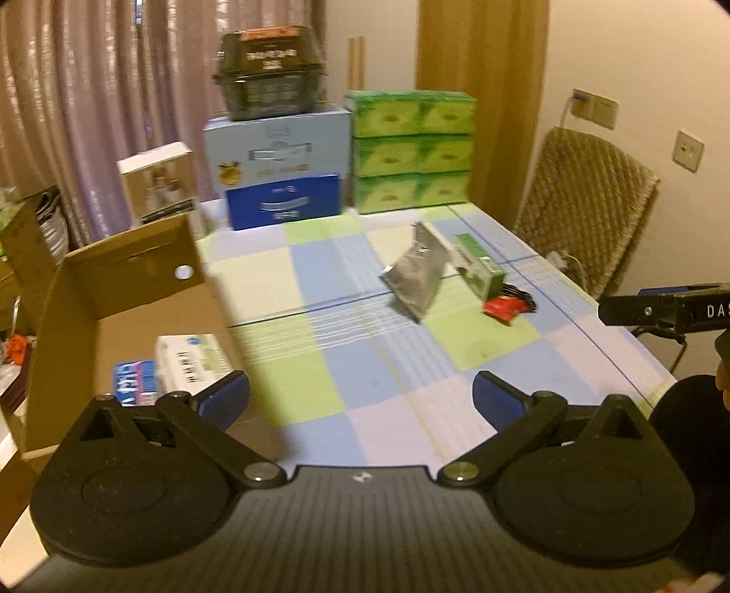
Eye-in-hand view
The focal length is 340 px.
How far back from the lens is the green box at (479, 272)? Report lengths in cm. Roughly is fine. About 49cm.
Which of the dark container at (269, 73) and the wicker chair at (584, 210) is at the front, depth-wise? The dark container.
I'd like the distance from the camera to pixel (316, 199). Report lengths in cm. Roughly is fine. About 67cm.
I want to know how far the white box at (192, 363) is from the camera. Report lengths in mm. About 339mm.
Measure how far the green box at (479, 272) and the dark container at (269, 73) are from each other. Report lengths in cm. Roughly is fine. About 48cm.
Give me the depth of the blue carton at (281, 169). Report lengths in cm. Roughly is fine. About 61cm.
